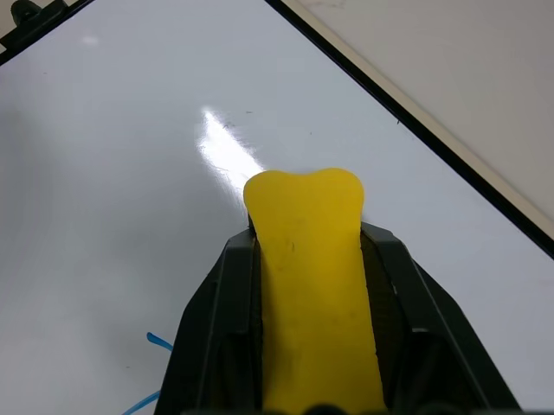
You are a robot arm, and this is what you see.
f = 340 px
does the spot at pixel (439, 298) sit closer to the lens than the spot at pixel (209, 147) does
A: Yes
B: No
=> A: Yes
Measured from the camera, is the spot at pixel (512, 211) farther than the yellow eraser near (312, 285)?
A: Yes
B: No
=> A: Yes
Camera-to-spot at pixel (366, 379) range?
A: 11 cm
B: 8 cm
C: 4 cm
D: 5 cm
=> B: 8 cm
Is the camera more than 7 cm away from the spot at pixel (54, 348)?
A: Yes
B: No
=> A: Yes
